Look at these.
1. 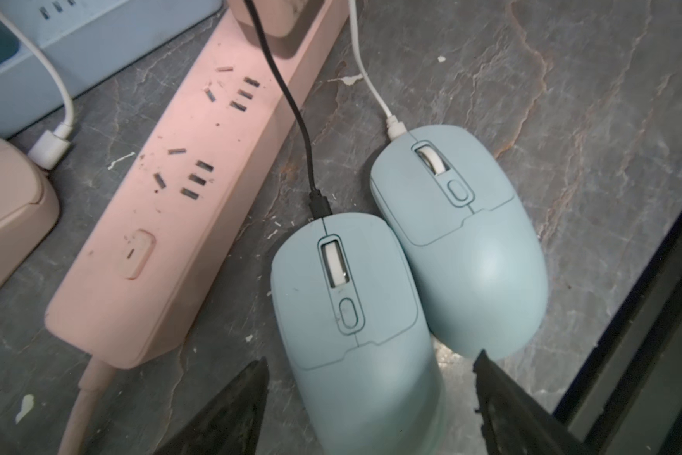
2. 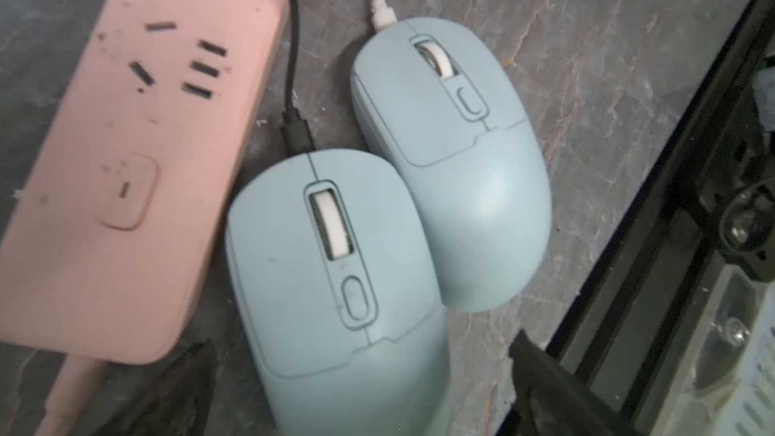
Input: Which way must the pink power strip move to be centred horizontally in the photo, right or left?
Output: right
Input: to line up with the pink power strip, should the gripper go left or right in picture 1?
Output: left
